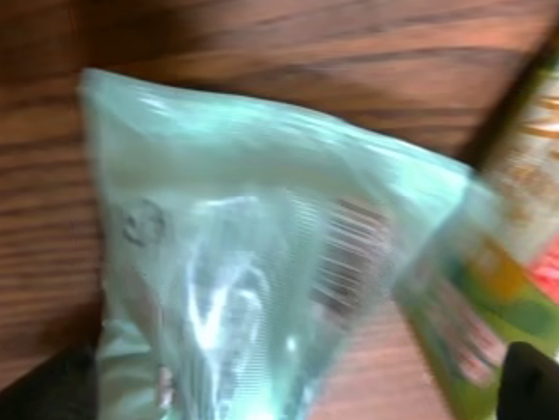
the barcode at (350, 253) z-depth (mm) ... 137
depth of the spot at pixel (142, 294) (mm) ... 139
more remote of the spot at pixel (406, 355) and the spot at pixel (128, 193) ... spot at pixel (406, 355)
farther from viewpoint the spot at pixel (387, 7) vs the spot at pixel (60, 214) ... spot at pixel (60, 214)
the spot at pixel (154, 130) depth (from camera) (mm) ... 126
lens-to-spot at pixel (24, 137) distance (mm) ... 127
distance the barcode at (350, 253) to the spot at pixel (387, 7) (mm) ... 58
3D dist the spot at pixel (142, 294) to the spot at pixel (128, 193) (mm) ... 26
